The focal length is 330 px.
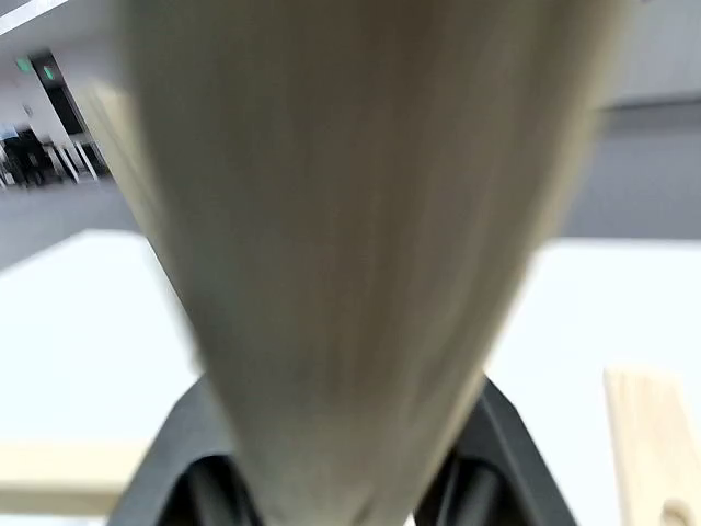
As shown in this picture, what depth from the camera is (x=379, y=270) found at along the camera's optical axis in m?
0.040

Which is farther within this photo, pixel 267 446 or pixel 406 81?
pixel 267 446

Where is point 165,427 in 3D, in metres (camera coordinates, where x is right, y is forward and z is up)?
(-0.036, 0.065, -0.028)

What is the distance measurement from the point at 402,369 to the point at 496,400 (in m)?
0.035

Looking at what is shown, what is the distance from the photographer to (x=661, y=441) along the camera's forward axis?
188mm

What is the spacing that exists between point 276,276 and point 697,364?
0.314 meters

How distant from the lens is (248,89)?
0.034m

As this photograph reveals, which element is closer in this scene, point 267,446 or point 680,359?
point 267,446

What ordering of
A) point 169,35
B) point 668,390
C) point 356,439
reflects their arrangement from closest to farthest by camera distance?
1. point 169,35
2. point 356,439
3. point 668,390

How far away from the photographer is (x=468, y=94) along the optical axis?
3.3 cm

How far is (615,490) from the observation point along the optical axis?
180mm

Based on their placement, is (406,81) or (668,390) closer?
(406,81)

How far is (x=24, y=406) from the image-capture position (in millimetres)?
305

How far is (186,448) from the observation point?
61 mm

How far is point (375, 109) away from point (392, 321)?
0.025 metres

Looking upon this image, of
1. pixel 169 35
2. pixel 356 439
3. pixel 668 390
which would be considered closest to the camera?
pixel 169 35

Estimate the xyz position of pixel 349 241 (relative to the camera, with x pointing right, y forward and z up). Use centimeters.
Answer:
(0.0, 3.8, 0.5)

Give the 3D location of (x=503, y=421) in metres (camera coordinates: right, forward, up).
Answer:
(0.031, 0.066, -0.027)

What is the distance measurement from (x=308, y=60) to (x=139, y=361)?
0.374m

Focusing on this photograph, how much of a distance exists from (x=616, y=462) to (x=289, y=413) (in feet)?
0.742

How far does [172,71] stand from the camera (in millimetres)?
34

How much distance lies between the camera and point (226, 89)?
3.4 centimetres
